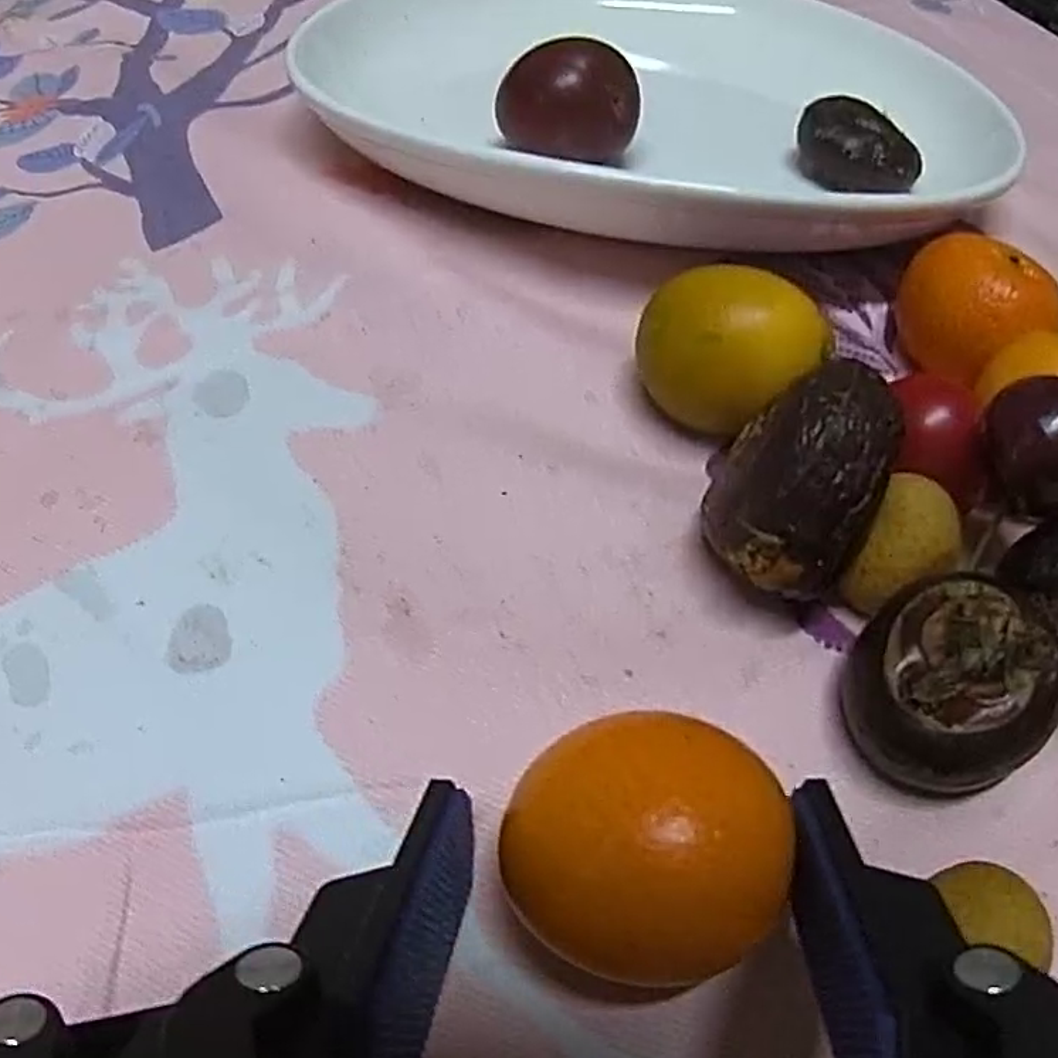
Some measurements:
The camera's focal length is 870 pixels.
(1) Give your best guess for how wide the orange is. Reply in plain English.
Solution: The span of the orange from edge to edge is 38 millimeters.
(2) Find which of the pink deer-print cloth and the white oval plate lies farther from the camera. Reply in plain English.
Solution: Seen from the camera, of the pink deer-print cloth and the white oval plate the further one is the white oval plate.
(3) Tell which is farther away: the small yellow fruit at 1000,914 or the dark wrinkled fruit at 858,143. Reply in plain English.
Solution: As for the small yellow fruit at 1000,914 and the dark wrinkled fruit at 858,143, the farther away is the dark wrinkled fruit.
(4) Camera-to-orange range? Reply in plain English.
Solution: The orange lies at roughly 99 millimeters from the camera.
